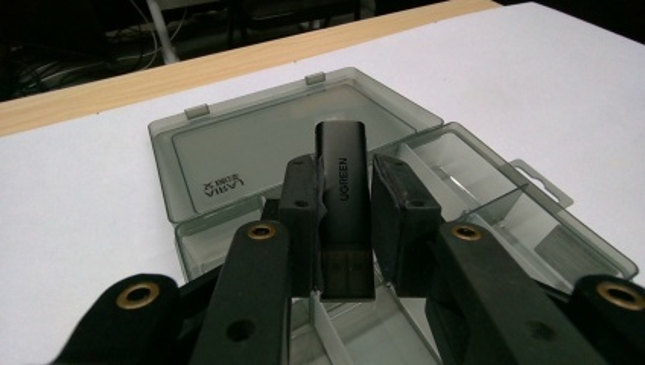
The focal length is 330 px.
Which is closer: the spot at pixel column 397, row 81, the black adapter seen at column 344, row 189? The black adapter seen at column 344, row 189
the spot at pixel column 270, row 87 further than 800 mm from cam No
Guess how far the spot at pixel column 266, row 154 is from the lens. ~259 mm
